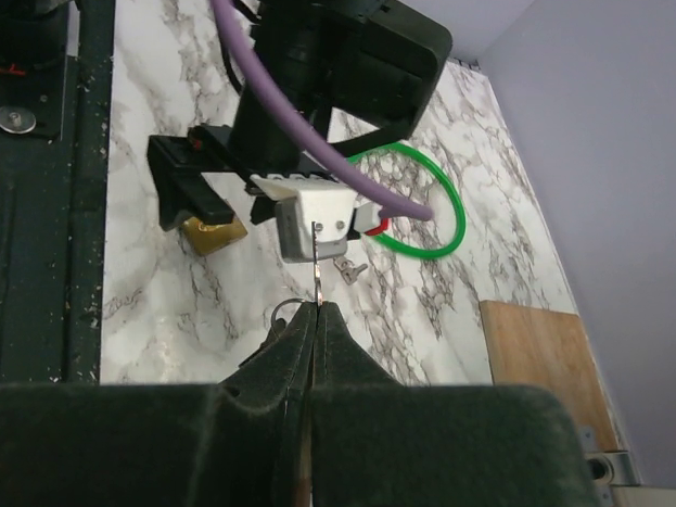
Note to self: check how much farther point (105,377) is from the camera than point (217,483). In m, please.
Roughly 0.308 m

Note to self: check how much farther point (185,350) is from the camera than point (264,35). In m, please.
Roughly 0.121 m

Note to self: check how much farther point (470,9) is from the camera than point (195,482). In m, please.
Roughly 0.783 m

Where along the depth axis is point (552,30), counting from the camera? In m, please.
Roughly 0.791 m

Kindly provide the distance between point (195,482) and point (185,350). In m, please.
Roughly 0.381 m

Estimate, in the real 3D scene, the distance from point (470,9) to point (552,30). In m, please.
Roughly 0.159 m

